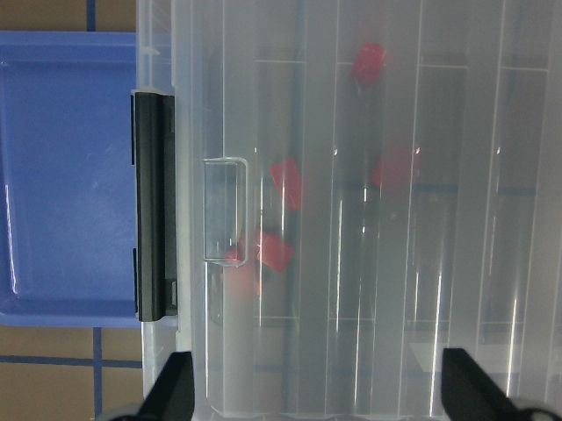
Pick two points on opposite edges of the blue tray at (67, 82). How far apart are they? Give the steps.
Actual size ~ 32.7 cm
Opposite edges: (69, 32), (69, 325)
Size in the image = 325 - 32 = 293 px
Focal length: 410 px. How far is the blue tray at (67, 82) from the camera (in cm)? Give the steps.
Depth = focal length * actual size / size in the image = 410 * 32.7 / 293 = 45.8 cm
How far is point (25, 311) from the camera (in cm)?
47.6
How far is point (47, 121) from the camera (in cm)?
46.6
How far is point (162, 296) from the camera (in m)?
0.30
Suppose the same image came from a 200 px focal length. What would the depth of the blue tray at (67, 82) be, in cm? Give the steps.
Depth = focal length * actual size / size in the image = 200 * 32.7 / 293 = 22.3 cm
